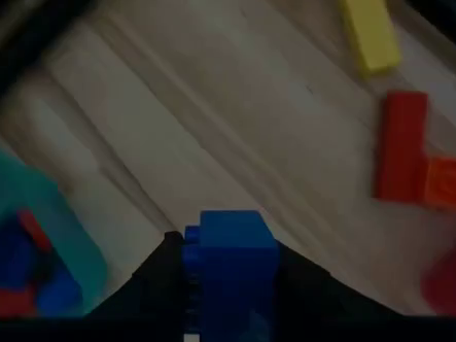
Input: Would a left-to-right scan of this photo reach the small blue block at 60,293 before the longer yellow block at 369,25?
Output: Yes.
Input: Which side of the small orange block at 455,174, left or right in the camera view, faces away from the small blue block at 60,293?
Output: Right.
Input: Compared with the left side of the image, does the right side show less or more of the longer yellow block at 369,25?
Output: More.
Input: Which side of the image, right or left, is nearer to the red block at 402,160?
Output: Right.
